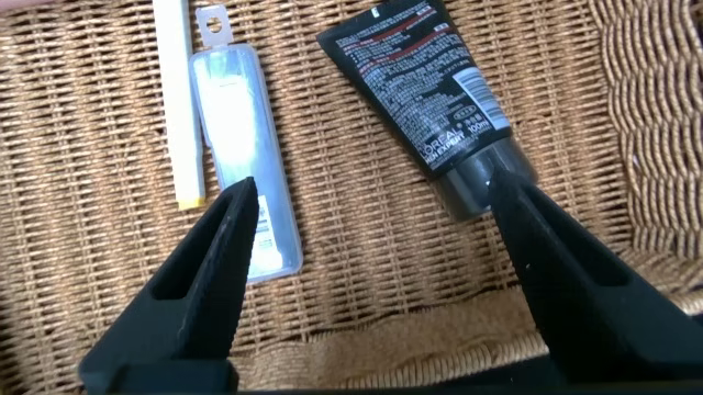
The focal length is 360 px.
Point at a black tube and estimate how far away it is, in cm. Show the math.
Position in the image: (434, 93)
Edge pixels: (392, 129), (484, 77)
Size in pixels = sqrt((484 - 392)^2 + (129 - 77)^2) = 106 px
Actual size ≈ 5.1 cm
Depth = focal length * actual size / size in pixels = 360 * 5.1 / 106 = 17.3 cm
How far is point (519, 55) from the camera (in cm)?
21.2
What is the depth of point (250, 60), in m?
0.190
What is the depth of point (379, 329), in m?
0.200
